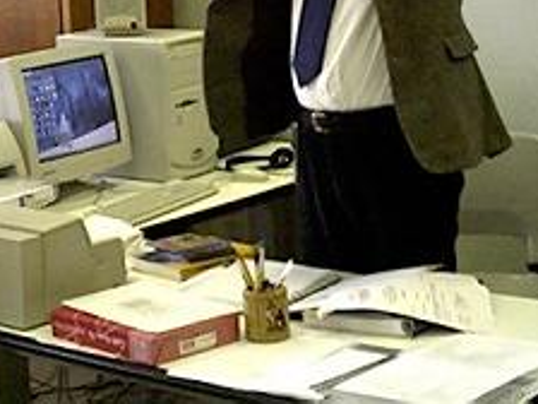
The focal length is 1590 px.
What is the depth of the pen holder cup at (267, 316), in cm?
262.5
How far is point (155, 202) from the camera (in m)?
3.764
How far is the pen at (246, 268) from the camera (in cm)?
267.0
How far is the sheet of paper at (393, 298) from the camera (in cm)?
267.2
